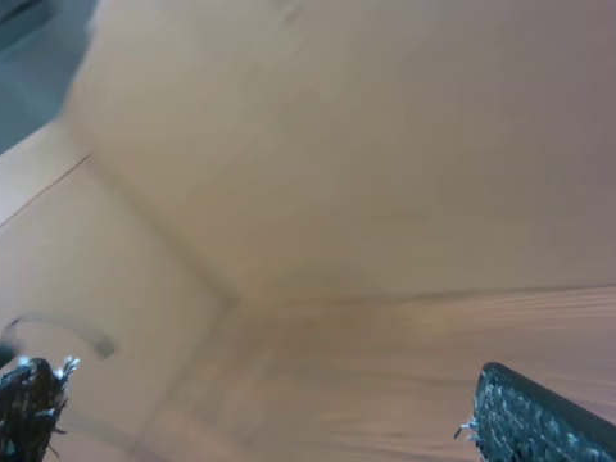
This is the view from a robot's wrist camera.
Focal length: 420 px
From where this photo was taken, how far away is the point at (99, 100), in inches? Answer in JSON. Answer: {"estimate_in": 33.1}
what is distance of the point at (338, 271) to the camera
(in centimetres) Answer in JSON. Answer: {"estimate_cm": 82.7}
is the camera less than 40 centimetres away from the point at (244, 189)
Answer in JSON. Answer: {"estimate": false}
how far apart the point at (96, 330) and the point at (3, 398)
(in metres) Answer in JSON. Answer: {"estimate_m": 1.229}
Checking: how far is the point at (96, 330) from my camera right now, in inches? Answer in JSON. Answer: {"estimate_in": 44.9}
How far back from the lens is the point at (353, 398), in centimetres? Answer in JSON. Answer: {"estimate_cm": 73.0}
